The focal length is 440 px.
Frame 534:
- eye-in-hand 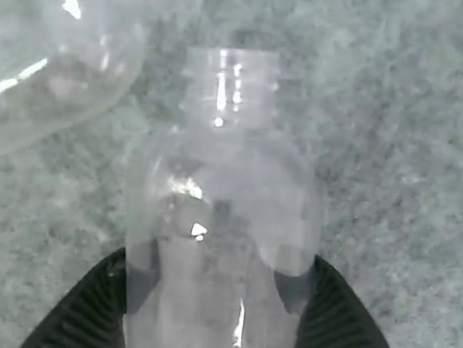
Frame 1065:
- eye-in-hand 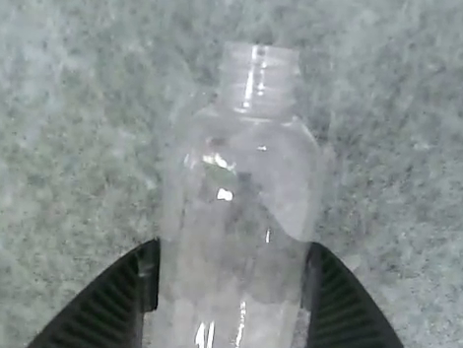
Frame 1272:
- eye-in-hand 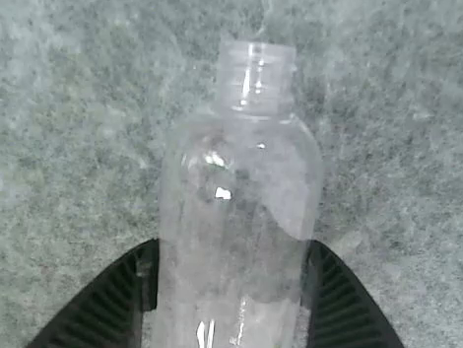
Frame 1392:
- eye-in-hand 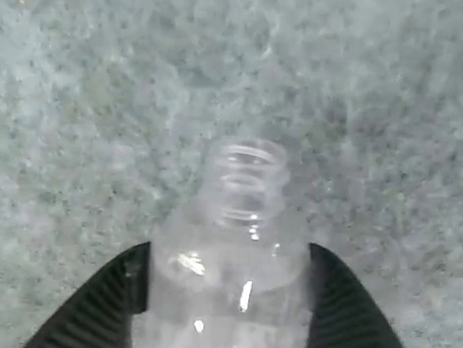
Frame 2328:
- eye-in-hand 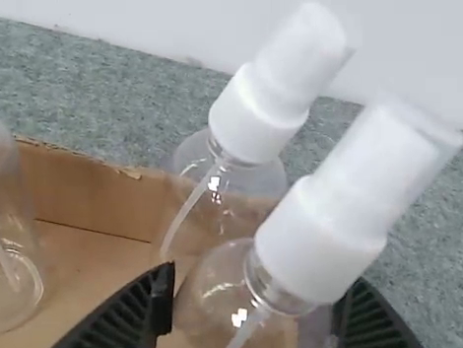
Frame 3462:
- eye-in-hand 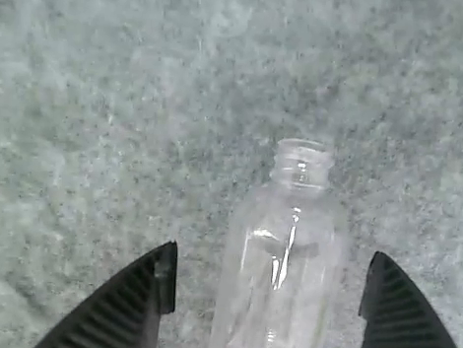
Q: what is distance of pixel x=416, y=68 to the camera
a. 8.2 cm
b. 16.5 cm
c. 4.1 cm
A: b.
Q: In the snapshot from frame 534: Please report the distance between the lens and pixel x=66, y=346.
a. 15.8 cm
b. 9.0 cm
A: b.
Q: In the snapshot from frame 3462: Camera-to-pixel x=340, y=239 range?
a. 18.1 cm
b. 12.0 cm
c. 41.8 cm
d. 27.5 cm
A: a.
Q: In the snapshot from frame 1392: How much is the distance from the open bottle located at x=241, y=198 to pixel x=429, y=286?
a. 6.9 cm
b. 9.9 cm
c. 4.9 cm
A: a.
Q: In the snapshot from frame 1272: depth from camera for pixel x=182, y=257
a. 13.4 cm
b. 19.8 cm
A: a.
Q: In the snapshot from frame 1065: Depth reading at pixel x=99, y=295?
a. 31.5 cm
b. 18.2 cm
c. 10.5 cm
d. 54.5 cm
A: c.
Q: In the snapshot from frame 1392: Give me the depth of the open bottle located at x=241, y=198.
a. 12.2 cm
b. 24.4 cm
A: a.
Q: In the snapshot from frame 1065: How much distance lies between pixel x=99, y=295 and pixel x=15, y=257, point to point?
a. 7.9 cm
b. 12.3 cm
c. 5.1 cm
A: c.
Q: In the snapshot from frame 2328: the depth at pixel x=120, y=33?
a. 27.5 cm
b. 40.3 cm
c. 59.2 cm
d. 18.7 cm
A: b.
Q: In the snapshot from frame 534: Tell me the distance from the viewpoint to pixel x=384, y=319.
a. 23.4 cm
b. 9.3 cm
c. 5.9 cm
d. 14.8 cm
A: d.
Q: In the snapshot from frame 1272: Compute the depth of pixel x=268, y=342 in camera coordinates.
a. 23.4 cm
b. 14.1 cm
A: b.
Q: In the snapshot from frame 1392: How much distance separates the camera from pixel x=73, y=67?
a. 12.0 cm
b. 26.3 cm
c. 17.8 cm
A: a.
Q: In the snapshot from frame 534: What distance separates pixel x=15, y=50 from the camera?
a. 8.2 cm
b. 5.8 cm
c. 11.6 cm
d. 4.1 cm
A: c.
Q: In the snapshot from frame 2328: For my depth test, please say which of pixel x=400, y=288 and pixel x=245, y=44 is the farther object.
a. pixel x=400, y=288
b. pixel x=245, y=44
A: b.
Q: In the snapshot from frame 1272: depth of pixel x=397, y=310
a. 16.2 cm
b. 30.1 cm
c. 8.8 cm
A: a.
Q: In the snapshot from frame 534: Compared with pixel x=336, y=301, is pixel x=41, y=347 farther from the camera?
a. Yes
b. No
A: b.
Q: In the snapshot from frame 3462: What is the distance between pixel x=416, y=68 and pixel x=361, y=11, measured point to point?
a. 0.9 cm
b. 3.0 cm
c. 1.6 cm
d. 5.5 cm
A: b.
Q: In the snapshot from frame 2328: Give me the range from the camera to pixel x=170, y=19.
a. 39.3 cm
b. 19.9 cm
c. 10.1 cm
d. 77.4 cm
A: a.
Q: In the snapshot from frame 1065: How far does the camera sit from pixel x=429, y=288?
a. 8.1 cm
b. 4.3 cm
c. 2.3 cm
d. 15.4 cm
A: d.
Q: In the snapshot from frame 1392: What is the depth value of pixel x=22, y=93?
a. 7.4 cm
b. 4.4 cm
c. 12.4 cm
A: c.
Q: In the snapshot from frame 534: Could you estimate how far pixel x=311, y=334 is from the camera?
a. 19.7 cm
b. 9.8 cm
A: b.
